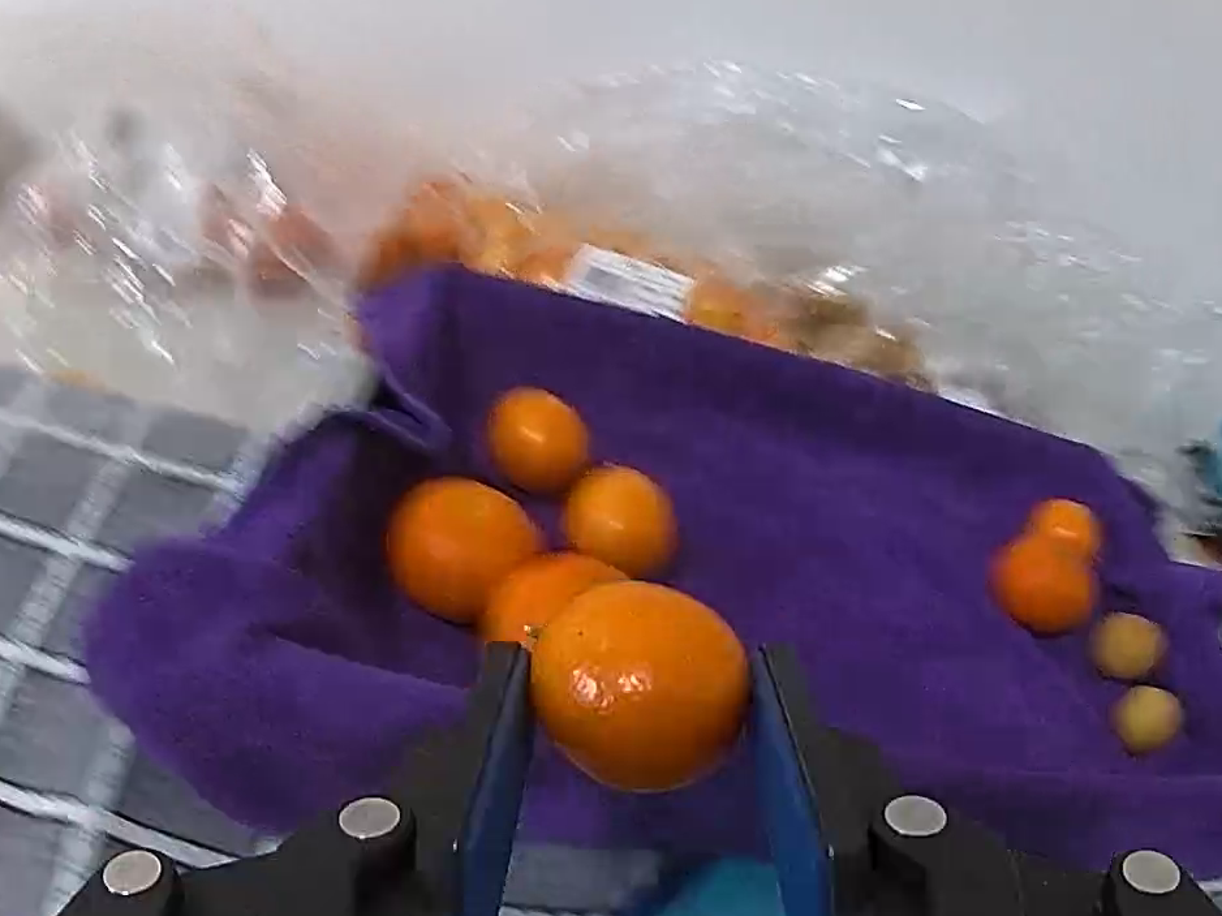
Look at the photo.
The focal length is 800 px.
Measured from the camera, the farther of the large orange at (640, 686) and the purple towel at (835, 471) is the purple towel.
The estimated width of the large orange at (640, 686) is 3.0 centimetres.
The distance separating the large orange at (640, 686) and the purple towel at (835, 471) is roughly 24.3 centimetres.
